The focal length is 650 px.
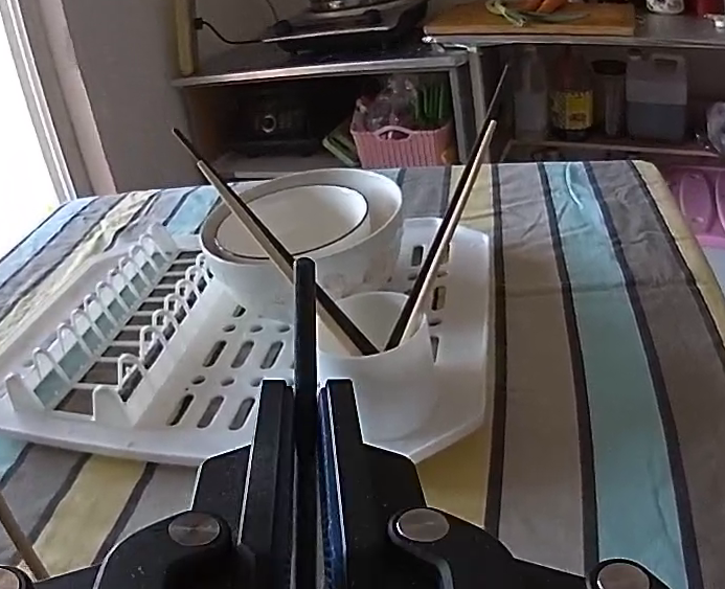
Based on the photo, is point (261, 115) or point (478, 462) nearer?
point (478, 462)

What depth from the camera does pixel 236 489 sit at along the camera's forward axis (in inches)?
3.67

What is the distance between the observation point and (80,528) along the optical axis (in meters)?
0.335

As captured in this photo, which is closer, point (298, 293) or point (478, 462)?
point (298, 293)

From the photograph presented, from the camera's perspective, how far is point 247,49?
1.583m

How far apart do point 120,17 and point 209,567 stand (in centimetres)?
147.2

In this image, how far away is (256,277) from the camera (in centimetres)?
42.3

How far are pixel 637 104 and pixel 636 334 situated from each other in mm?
1212

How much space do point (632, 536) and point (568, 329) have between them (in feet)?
0.580

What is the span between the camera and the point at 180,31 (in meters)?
1.420

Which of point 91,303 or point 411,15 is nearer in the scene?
point 91,303

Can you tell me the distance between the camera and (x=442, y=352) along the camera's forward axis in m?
0.422

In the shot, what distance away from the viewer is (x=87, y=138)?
132.7 centimetres

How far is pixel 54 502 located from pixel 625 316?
0.401 metres

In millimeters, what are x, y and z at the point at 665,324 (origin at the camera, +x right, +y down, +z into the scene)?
(214, 25, 420)

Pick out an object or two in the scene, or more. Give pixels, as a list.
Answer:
- dark chopstick (303,584)

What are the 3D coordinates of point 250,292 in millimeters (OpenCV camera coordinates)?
(-76, -1, 436)

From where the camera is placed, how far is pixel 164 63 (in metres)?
1.435
